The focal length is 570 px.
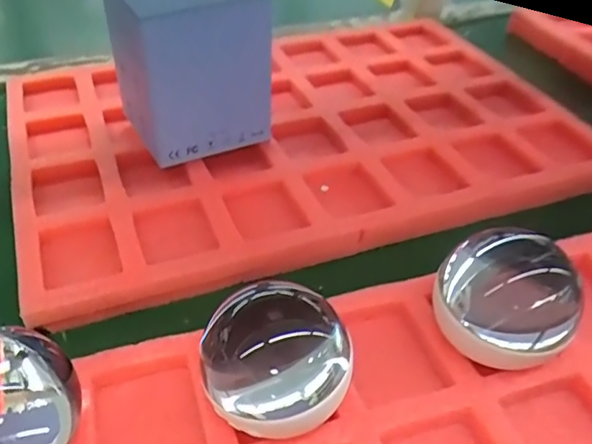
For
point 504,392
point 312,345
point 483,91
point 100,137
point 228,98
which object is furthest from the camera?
point 483,91

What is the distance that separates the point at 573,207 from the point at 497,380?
0.842ft

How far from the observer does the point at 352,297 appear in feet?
1.18

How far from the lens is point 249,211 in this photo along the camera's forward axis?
0.42m

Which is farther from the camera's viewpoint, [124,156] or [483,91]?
[483,91]

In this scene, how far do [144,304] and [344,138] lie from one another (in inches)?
9.00

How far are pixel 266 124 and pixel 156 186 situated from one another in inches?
4.22

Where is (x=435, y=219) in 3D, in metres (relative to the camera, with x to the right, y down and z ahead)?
(0.108, -0.002, 0.448)

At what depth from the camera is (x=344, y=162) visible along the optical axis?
48.1cm

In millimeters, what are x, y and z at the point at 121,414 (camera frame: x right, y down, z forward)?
(-95, 105, 301)

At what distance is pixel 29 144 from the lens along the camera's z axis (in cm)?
49.4

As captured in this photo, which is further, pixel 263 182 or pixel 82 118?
pixel 82 118

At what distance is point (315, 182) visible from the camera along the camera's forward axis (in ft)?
1.53

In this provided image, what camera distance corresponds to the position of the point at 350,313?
13.87 inches

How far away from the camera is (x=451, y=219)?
0.45m

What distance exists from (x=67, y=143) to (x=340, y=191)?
0.799ft

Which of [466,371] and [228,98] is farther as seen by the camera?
[228,98]

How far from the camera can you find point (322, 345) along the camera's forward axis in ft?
0.92

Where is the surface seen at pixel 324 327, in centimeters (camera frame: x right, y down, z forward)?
(1.4, 5.3, 28.3)

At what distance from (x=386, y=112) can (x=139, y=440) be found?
1.262 ft

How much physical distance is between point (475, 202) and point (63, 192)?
0.33 meters

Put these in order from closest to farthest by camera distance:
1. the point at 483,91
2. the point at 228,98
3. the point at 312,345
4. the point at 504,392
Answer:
the point at 312,345, the point at 504,392, the point at 228,98, the point at 483,91

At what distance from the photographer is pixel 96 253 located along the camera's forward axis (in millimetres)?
392
